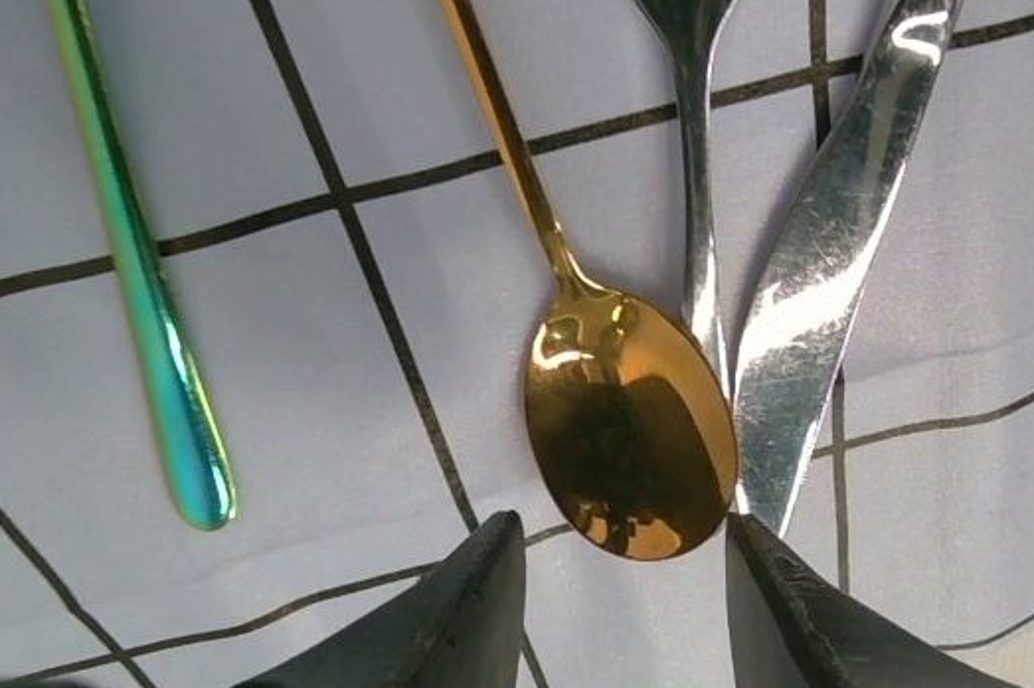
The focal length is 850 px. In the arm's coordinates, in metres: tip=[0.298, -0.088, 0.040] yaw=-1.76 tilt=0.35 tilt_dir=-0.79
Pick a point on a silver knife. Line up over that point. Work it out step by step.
Silver knife: at (805, 297)
Where the gripper would land: (607, 474)
Offset right in the image ≈ 0.042 m
Offset up in the image ≈ 0.027 m
Image right, in the arm's axes = (cos(yaw), sin(yaw)) = (cos(-1.76), sin(-1.76)) = (-0.188, -0.982)
Image up, in the arm's axes = (-sin(yaw), cos(yaw)) = (0.982, -0.188)
Move = offset right * image right + offset up * image up = 0.042 * (-0.188, -0.982) + 0.027 * (0.982, -0.188) = (0.019, -0.046) m
Target = tip + move = (0.298, -0.088) + (0.019, -0.046) = (0.317, -0.134) m
Length of the move = sqrt(0.019^2 + (-0.046)^2) = 0.050 m
Lined up before the move (within 0.02 m)? 0.050 >= 0.02, so no
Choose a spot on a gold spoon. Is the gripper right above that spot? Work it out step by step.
Gold spoon: at (625, 406)
Where the gripper would land: (607, 474)
Offset right in the image ≈ 0.004 m
Offset up in the image ≈ 0.013 m
Image right, in the arm's axes = (cos(yaw), sin(yaw)) = (cos(-1.76), sin(-1.76)) = (-0.188, -0.982)
Image up, in the arm's axes = (-sin(yaw), cos(yaw)) = (0.982, -0.188)
Move = offset right * image right + offset up * image up = 0.004 * (-0.188, -0.982) + 0.013 * (0.982, -0.188) = (0.012, -0.006) m
Target = tip + move = (0.298, -0.088) + (0.012, -0.006) = (0.310, -0.094) m
Length of the move = sqrt(0.012^2 + (-0.006)^2) = 0.013 m
Lined up (within 0.02 m)? 0.013 < 0.02, so yes
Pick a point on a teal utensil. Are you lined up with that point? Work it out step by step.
Teal utensil: at (182, 424)
Where the gripper would land: (607, 474)
Offset right in the image ≈ -0.076 m
Offset up in the image ≈ 0.014 m
Image right, in the arm's axes = (cos(yaw), sin(yaw)) = (cos(-1.76), sin(-1.76)) = (-0.188, -0.982)
Image up, in the arm's axes = (-sin(yaw), cos(yaw)) = (0.982, -0.188)
Move = offset right * image right + offset up * image up = -0.076 * (-0.188, -0.982) + 0.014 * (0.982, -0.188) = (0.028, 0.072) m
Target = tip + move = (0.298, -0.088) + (0.028, 0.072) = (0.326, -0.016) m
Length of the move = sqrt(0.028^2 + 0.072^2) = 0.077 m
Lined up (within 0.02 m)? 0.077 >= 0.02, so no
